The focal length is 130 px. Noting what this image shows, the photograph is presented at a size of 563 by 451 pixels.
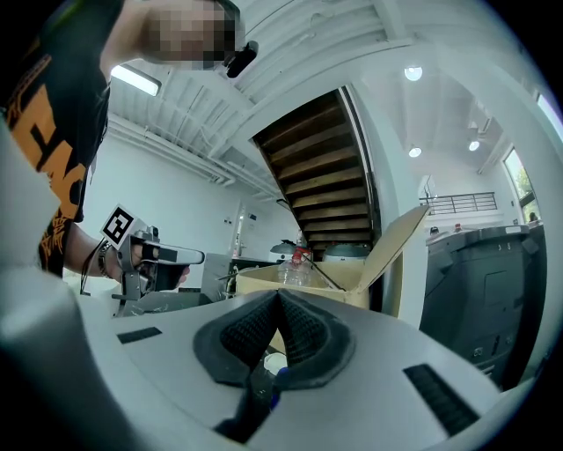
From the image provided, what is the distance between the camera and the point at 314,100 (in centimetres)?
117.0

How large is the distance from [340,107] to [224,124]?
1.574m

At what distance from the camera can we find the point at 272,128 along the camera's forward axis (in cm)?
163.5

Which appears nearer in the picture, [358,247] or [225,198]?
[358,247]

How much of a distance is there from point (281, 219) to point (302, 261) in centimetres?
300.9

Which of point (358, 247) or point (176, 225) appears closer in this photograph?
point (358, 247)

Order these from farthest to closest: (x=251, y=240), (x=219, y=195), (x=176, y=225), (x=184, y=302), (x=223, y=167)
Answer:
1. (x=251, y=240)
2. (x=219, y=195)
3. (x=223, y=167)
4. (x=176, y=225)
5. (x=184, y=302)

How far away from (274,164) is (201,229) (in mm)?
1829

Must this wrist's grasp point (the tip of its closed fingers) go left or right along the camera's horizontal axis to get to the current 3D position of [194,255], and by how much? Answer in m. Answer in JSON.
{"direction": "left", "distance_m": 0.150}

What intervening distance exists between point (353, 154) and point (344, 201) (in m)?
0.723

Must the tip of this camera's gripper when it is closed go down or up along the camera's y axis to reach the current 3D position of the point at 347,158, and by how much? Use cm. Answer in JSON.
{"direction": "up", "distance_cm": 82.4}

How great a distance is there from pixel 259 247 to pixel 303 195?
1.952 metres

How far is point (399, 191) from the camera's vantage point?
1.473 feet

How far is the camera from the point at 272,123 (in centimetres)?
161.4

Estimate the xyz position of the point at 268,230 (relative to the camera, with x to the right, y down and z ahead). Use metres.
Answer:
(-0.353, 0.206, 3.735)

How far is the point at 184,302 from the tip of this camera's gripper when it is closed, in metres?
0.884

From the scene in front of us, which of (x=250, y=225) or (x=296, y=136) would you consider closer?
(x=296, y=136)

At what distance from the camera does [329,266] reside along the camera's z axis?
0.838 m

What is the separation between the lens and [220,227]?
2.688 m

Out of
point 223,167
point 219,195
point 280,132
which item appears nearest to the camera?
point 280,132

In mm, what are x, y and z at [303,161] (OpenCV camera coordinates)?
(323, -871, 1770)

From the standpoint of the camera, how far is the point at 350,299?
0.281m

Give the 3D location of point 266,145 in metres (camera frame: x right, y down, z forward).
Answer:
(-0.215, -1.105, 1.737)

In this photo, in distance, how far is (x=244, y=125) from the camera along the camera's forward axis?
139.3cm

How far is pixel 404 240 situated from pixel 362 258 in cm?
114.5

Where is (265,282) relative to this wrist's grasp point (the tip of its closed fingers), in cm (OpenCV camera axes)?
(-5.2, 16.7, 36.1)

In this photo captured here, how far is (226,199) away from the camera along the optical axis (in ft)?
9.323
